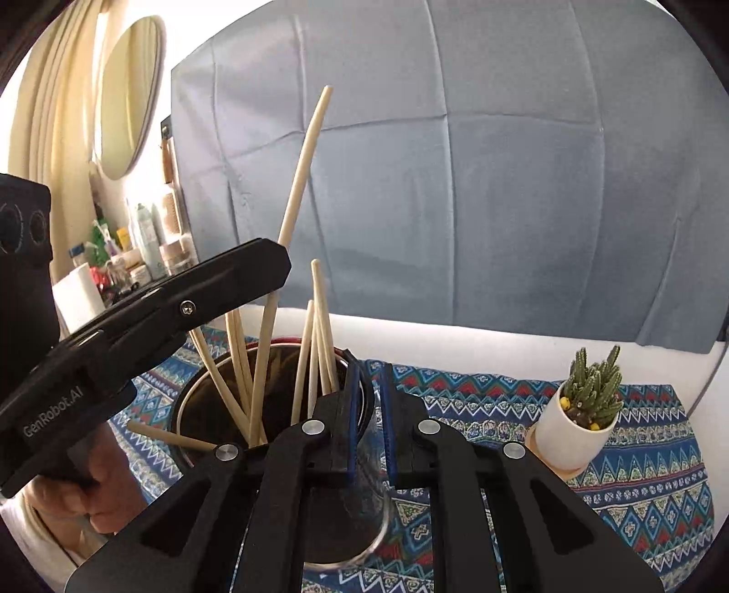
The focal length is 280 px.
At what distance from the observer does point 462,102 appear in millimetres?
266

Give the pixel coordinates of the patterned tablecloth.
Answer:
[638,456]

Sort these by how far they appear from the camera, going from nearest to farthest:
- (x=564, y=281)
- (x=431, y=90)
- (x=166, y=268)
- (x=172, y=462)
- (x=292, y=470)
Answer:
1. (x=292, y=470)
2. (x=172, y=462)
3. (x=431, y=90)
4. (x=564, y=281)
5. (x=166, y=268)

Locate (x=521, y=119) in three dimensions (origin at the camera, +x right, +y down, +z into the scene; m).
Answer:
(0.191, -0.223, 0.246)

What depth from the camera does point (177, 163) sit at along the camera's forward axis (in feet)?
1.60

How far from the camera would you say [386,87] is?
0.29m

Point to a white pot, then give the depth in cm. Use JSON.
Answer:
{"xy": [578, 424], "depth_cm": 17.0}

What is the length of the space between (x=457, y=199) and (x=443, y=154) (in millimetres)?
61

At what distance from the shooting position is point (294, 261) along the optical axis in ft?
1.57

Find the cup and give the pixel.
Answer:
[200,397]

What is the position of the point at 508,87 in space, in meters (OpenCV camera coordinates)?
(0.177, -0.263, 0.231)

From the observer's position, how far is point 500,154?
27.9cm

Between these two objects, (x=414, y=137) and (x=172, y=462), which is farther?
(x=414, y=137)

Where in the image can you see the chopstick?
(300,173)

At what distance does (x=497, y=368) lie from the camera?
403mm

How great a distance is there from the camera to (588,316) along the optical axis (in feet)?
1.05

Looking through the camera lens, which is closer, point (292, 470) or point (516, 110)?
point (292, 470)

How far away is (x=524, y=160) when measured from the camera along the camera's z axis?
270mm

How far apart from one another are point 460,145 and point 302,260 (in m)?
0.31

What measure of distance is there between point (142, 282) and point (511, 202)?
859mm

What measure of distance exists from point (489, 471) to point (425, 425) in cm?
2.5
